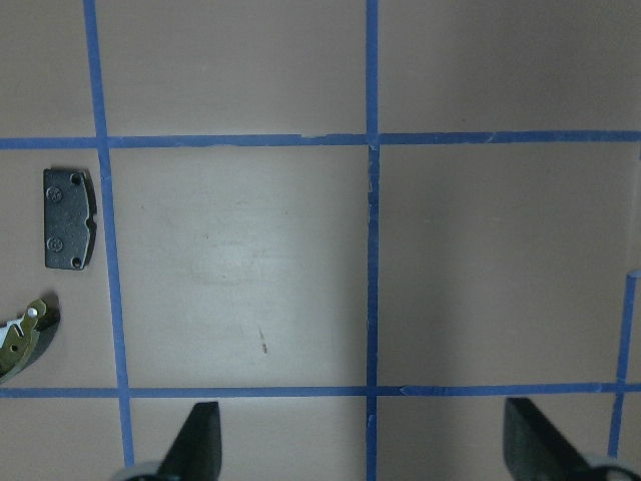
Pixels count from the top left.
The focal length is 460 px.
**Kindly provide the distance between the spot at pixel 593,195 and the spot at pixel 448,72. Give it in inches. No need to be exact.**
7 in

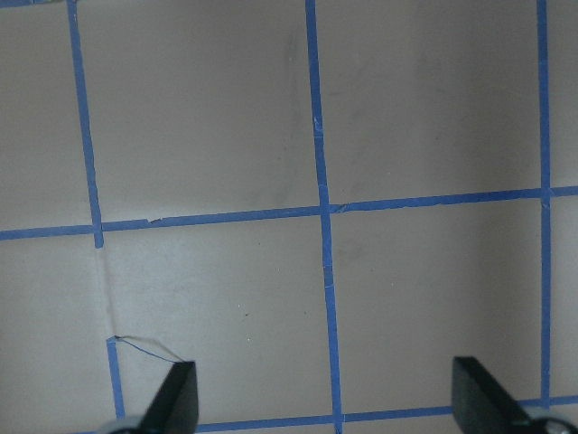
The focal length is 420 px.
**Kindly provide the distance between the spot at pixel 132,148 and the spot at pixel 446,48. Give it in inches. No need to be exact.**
14 in

